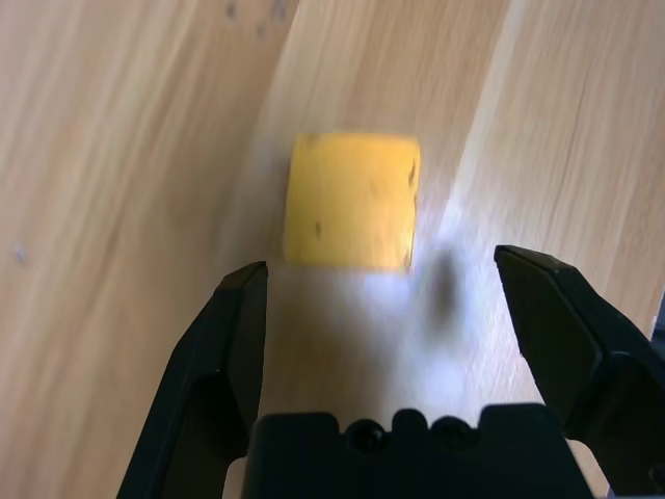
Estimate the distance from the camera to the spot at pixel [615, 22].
165 mm
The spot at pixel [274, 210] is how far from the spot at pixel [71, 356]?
99 mm
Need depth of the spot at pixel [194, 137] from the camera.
162 mm
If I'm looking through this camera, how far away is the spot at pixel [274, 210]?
162 mm
